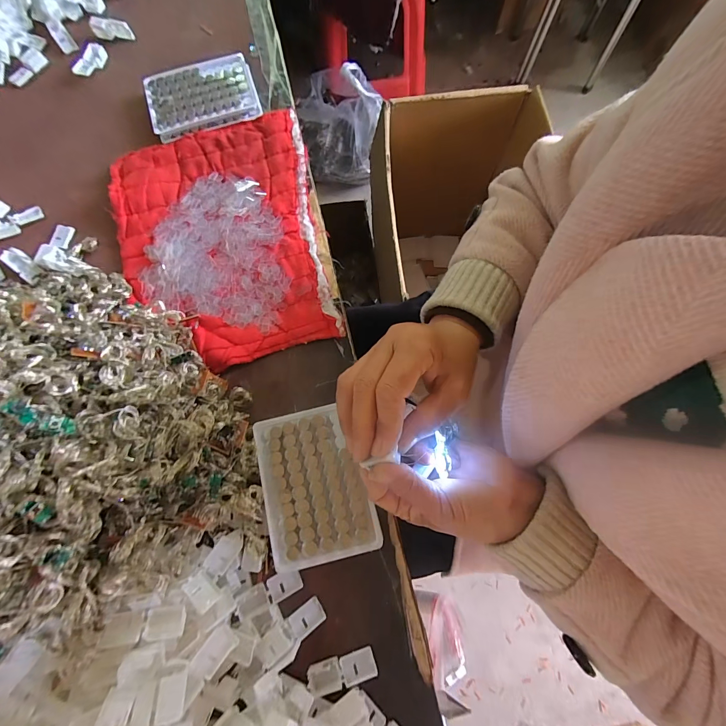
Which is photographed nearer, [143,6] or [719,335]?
[719,335]

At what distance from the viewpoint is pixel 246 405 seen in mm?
339

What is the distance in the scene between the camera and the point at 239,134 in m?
0.41

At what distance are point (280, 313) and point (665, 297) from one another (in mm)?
305

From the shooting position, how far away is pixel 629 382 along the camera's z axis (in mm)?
176

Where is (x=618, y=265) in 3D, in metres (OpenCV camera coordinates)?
(0.132, -0.050, 0.174)

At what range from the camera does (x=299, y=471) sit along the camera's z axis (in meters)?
0.30

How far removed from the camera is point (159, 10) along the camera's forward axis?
1.612 ft

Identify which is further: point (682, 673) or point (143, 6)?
point (143, 6)

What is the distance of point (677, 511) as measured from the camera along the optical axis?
0.17 metres

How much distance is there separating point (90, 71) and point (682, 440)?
0.75 meters

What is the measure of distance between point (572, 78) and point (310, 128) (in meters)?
1.11

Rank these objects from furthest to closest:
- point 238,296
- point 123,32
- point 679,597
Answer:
point 123,32
point 238,296
point 679,597

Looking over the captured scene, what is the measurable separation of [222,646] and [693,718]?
12.83 inches

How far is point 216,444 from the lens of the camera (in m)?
0.30

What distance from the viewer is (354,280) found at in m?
1.06

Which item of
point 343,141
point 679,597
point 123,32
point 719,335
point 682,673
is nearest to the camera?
point 719,335

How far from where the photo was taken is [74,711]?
230mm

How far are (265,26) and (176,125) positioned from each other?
0.21 metres

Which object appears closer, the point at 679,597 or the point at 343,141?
the point at 679,597

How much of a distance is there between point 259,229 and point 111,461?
26.9cm

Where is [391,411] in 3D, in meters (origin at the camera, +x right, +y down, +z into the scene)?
(0.019, 0.032, 0.217)

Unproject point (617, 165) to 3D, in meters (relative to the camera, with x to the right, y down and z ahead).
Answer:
(0.132, -0.103, 0.175)
